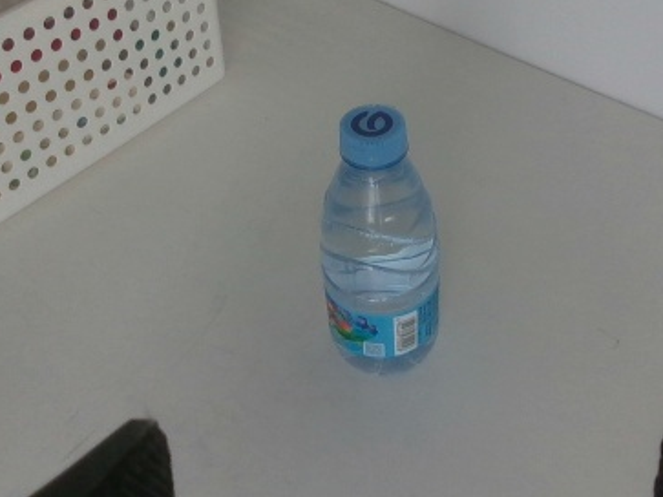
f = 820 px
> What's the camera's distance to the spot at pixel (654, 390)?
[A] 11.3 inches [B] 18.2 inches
B
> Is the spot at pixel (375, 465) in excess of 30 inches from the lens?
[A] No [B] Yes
A
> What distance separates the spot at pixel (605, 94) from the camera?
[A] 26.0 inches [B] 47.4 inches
A
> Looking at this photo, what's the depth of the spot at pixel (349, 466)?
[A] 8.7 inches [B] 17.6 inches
B
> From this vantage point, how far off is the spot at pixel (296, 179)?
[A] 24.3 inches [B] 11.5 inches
A
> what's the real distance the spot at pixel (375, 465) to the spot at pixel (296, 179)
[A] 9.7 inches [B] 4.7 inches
A
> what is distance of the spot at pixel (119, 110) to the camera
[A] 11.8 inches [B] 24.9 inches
B
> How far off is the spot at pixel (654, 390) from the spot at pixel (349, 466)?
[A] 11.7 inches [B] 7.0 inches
B
